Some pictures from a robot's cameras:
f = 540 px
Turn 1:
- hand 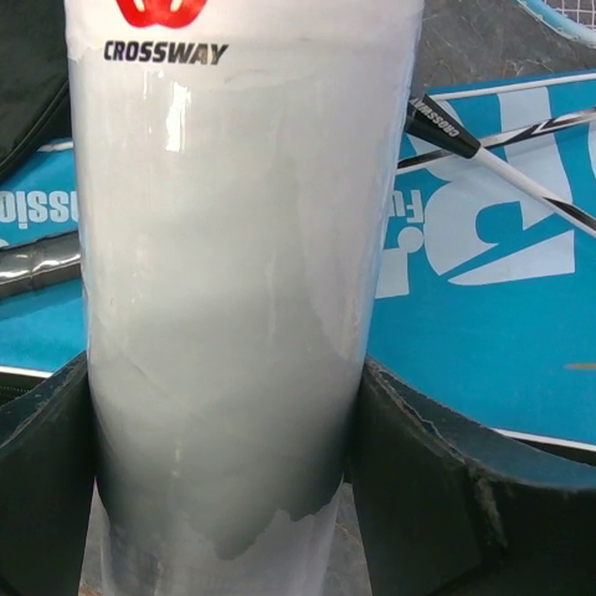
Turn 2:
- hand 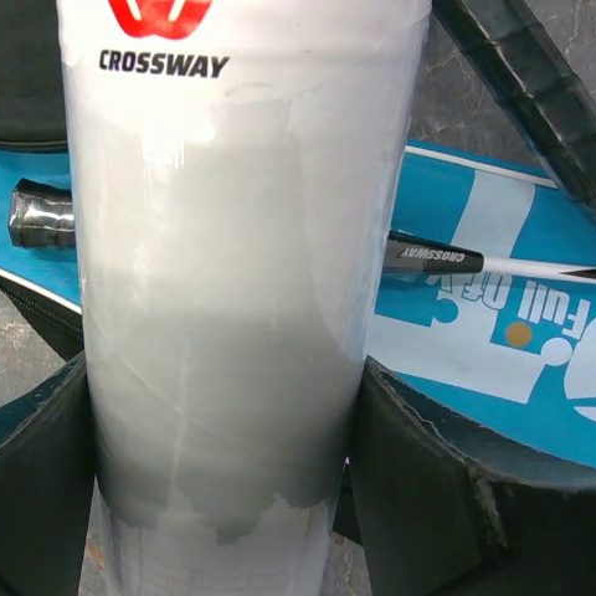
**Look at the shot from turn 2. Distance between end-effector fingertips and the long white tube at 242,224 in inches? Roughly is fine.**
3 in.

